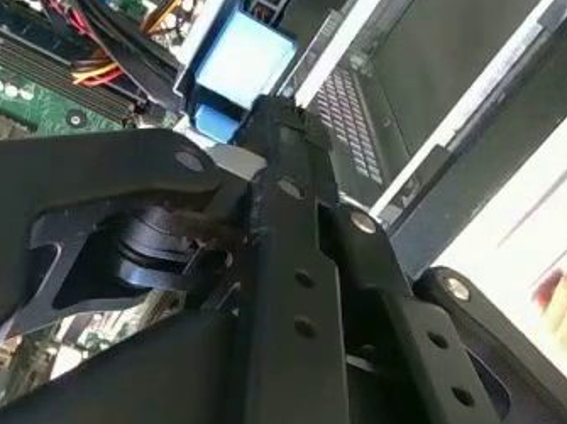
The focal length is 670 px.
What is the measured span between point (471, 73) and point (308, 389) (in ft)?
0.669

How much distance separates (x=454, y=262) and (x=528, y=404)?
35.7 centimetres

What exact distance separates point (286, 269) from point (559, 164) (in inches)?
14.40

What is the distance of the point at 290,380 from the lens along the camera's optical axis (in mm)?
74

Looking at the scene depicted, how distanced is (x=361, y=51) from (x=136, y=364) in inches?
12.28

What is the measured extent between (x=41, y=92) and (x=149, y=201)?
285 mm

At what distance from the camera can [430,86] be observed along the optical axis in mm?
282

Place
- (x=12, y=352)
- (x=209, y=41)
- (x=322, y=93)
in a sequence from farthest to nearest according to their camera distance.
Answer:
(x=12, y=352) > (x=322, y=93) > (x=209, y=41)

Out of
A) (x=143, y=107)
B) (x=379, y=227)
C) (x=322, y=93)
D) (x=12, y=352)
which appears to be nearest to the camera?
(x=379, y=227)

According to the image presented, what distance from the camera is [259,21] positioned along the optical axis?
0.199 metres

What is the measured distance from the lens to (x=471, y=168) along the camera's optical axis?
208mm

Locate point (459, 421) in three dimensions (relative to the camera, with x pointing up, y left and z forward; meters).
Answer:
(-0.025, -0.020, 0.081)

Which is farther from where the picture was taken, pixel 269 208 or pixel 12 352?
pixel 12 352

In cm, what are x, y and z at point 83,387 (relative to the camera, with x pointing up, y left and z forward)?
(-1.8, 2.0, 6.8)

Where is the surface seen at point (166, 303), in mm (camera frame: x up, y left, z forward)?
(-15, 20, 112)

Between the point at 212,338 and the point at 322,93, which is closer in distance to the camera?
the point at 212,338

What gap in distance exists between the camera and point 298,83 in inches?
8.35

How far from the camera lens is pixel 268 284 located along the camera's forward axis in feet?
0.285

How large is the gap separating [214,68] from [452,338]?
13.2 centimetres

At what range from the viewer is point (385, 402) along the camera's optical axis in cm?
9.0

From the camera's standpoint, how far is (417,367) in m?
0.088

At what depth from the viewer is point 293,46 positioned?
201 mm

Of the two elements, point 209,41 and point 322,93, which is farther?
point 322,93
